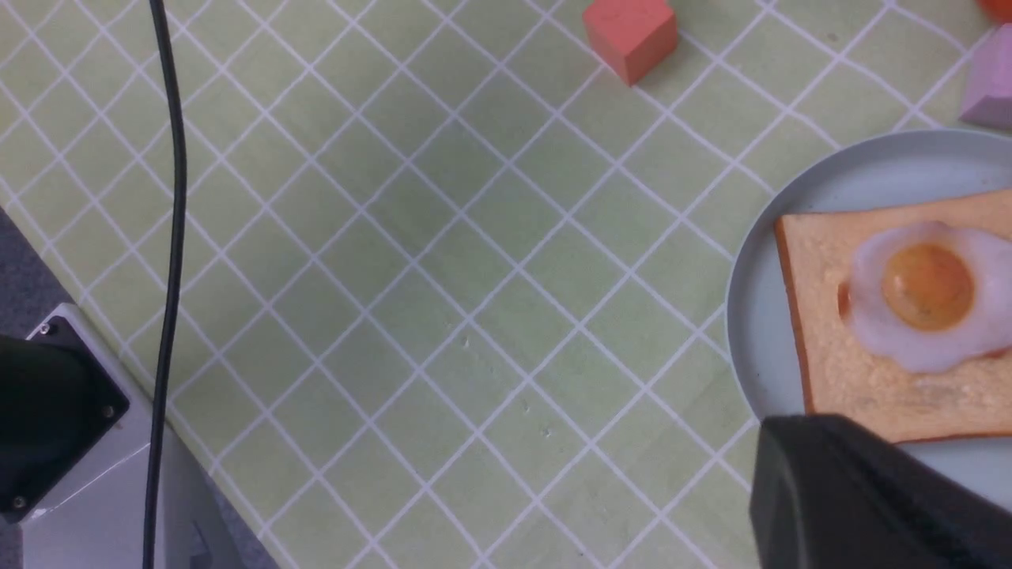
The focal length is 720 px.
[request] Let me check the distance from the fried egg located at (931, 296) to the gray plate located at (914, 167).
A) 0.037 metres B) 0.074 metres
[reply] B)
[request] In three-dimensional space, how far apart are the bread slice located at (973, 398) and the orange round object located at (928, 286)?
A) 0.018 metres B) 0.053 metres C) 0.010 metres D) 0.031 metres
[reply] B)
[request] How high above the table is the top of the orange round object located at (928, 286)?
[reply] 0.028 metres
